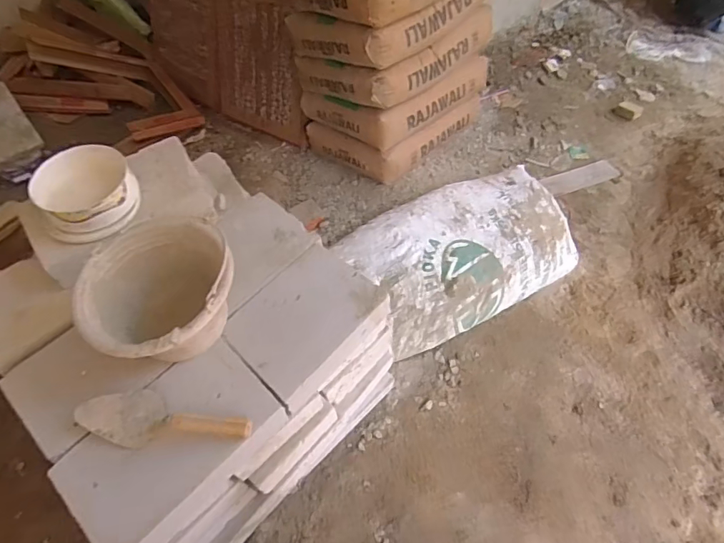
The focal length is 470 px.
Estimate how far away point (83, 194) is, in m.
0.862
